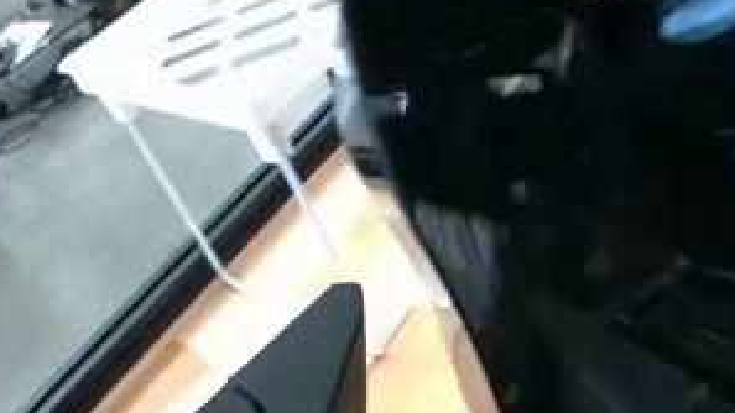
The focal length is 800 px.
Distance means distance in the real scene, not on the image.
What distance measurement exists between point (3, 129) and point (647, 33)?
327.8 centimetres

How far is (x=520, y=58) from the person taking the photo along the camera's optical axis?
0.110 meters

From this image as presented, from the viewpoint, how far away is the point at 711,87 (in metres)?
0.114

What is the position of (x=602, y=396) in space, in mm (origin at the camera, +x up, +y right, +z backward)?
(-18, 22, -76)

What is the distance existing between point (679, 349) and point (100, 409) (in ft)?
1.193

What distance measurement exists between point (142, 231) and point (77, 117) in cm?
91.7

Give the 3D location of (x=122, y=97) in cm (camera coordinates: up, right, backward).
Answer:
(4.7, -10.5, -34.3)

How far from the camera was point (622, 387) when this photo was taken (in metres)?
0.076

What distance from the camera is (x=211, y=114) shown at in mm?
302

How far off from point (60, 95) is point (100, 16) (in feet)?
1.331

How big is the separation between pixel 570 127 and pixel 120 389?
366 mm

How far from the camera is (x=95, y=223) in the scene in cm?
229.5

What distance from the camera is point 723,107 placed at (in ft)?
0.373

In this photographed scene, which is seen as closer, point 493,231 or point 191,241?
point 493,231

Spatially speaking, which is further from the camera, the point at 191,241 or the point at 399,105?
the point at 191,241

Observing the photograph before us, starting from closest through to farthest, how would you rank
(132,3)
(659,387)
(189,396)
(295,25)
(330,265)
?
(659,387), (295,25), (189,396), (330,265), (132,3)

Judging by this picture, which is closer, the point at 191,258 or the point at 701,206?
the point at 701,206

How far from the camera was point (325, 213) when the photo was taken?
47.6cm

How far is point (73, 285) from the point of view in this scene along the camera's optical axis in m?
2.103

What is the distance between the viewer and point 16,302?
2.137 metres

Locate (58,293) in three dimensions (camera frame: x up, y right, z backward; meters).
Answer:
(-0.225, -0.805, -2.096)

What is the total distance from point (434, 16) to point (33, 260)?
2.368 metres

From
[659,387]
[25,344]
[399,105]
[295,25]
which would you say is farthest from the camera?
[25,344]
